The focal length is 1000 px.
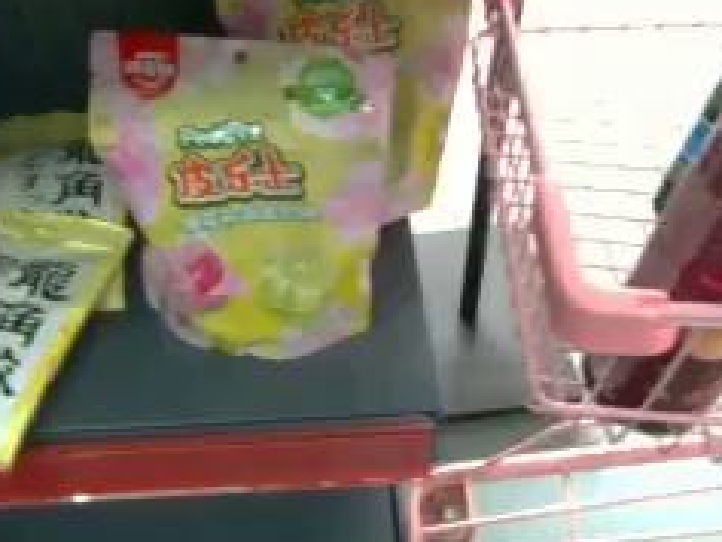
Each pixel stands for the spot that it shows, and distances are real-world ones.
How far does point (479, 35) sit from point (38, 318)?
0.330 meters

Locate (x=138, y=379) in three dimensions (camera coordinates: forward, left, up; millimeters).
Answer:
(639, 143, -70)

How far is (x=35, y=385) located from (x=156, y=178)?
149 mm

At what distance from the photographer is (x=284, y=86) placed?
0.556m

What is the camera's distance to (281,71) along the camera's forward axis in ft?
1.824

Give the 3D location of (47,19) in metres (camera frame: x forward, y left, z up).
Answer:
(0.723, 0.230, 0.184)

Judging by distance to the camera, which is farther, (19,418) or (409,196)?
(409,196)

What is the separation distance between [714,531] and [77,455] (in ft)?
2.654

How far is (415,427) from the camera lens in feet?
2.065

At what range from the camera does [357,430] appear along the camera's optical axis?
628 mm

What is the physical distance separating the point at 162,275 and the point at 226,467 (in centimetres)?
12.7

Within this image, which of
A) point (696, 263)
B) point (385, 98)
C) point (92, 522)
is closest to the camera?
point (696, 263)

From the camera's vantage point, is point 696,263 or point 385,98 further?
point 385,98

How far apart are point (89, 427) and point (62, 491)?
0.152ft

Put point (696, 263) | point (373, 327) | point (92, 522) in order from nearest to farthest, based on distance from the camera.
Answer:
point (696, 263)
point (373, 327)
point (92, 522)

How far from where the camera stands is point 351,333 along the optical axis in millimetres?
663

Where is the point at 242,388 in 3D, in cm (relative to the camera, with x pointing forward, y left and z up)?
(63.8, 7.6, -7.5)

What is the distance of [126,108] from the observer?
568 mm

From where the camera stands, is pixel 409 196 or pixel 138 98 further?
pixel 409 196

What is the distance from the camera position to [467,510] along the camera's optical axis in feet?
3.306

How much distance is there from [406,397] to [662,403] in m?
0.194

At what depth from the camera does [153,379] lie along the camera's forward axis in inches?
25.19

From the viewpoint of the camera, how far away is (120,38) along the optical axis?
22.08 inches
